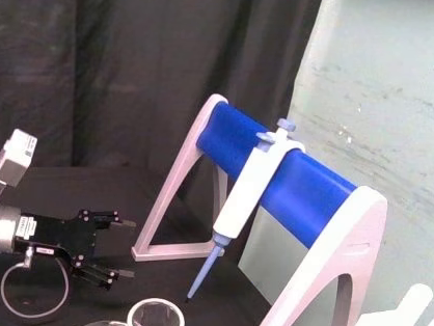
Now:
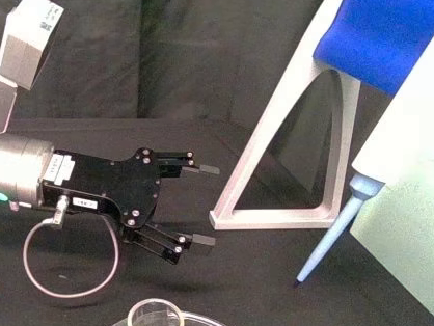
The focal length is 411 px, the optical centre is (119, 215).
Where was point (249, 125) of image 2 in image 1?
[162, 171]
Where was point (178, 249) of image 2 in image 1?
[109, 281]
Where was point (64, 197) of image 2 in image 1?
[30, 247]
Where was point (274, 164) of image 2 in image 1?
[181, 206]
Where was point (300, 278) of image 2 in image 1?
[189, 296]
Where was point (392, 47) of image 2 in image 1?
[236, 151]
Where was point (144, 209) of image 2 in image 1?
[86, 254]
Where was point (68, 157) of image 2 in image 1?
[31, 218]
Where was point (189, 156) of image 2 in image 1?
[115, 214]
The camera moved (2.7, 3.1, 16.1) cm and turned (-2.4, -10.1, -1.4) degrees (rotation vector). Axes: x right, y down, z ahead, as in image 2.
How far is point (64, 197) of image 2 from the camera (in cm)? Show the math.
Same point in image 1: (30, 247)
Lens distortion: small
With the camera's turn undone = (30, 247) rotated by (2.4, 10.1, 1.4) degrees = (103, 228)
Shift in x = 103 - 64 = 39 px
Pixels from centre = 103 - 119 = -16 px
Depth = (focal length * move right - pixels from centre * move ahead) / shift = (411 * 2.7 - (-16) * 16.1) / 39 = (1109.7 - (-257.6)) / 39 = 1367.3 / 39 = 35.1 cm
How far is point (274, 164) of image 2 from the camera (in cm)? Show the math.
Same point in image 1: (181, 206)
Lens distortion: small
With the camera's turn undone = (181, 206) rotated by (2.4, 10.1, 1.4) degrees = (259, 190)
Shift in y = 190 - 164 = 26 px
Pixels from centre = 190 - 215 = -25 px
Depth = (focal length * move down - pixels from centre * move ahead) / shift = (411 * 3.1 - (-25) * 16.1) / 26 = (1274.1 - (-402.5)) / 26 = 1676.6 / 26 = 64.5 cm
